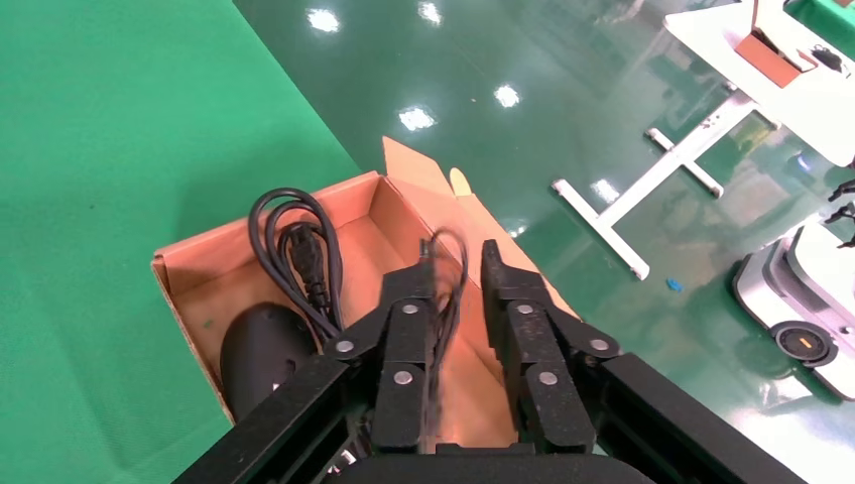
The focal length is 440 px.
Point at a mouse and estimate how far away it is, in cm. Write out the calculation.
Pixel: (263, 354)
Endpoints: (222, 384), (298, 316)
Apparent size = √((298 − 222)² + (384 − 316)²) = 102 px
Real size ≈ 6.1 cm
Distance from the camera = focal length × real size ÷ apparent size = 440 × 6.1 ÷ 102 = 26.3 cm
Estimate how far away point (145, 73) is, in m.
0.41
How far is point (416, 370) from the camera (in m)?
0.09
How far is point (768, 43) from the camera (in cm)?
119.5
